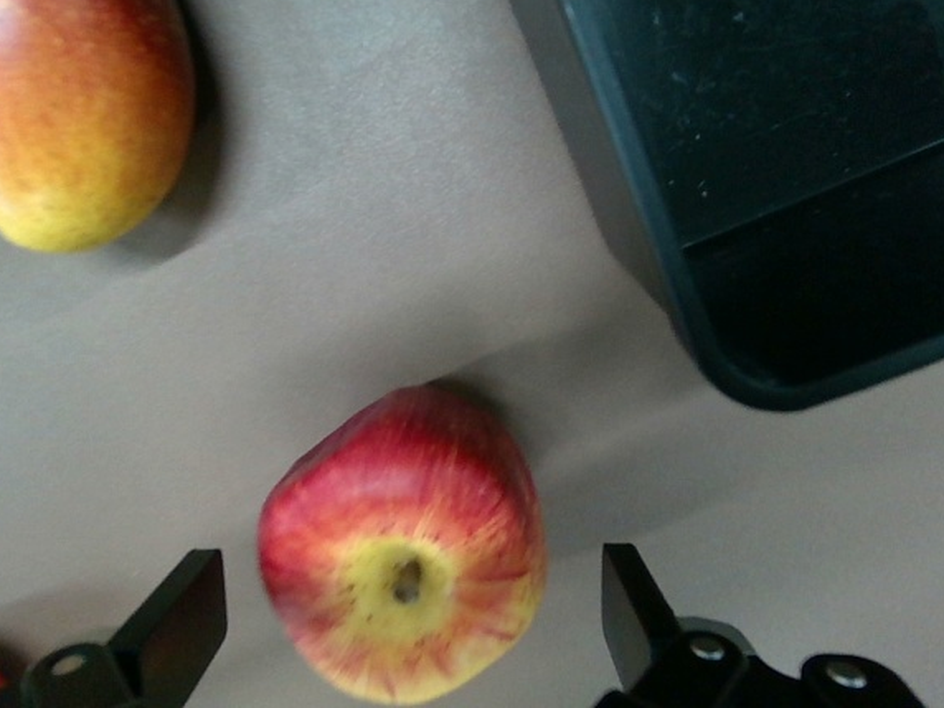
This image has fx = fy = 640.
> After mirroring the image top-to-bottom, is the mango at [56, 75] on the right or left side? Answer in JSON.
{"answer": "left"}
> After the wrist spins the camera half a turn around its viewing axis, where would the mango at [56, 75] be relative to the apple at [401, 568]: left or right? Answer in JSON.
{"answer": "right"}
